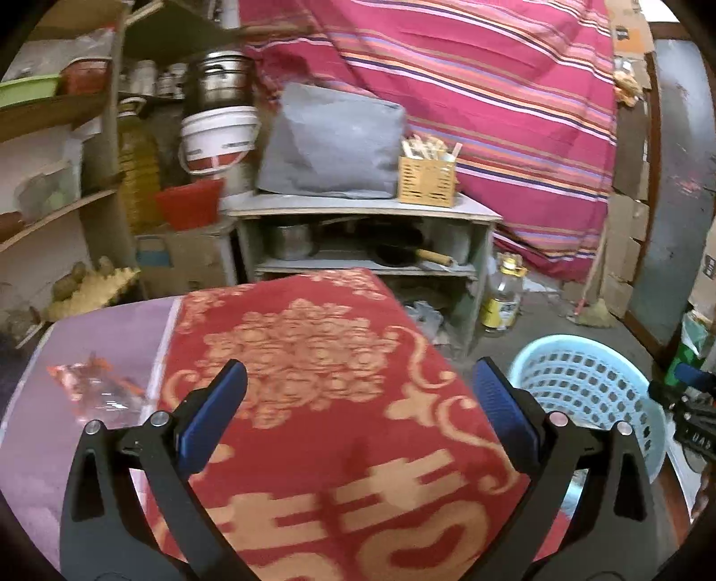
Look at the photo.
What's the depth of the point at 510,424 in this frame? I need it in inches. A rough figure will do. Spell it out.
Three inches

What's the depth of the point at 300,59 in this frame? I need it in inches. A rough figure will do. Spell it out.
Thirty inches

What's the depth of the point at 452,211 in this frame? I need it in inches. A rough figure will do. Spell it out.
Twenty-seven inches

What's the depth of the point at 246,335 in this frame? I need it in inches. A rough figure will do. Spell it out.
Thirteen inches

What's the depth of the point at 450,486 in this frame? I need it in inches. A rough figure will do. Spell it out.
Seven inches

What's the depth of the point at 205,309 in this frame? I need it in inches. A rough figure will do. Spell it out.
Fifteen inches

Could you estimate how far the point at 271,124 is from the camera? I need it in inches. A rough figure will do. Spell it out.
Thirty-seven inches

